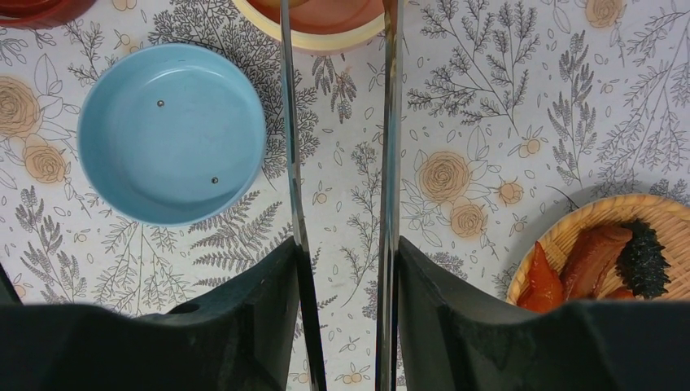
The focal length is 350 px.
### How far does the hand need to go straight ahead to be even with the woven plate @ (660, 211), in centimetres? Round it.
The woven plate @ (660, 211) is 8 cm ahead.

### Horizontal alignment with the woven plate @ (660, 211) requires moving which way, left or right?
Right!

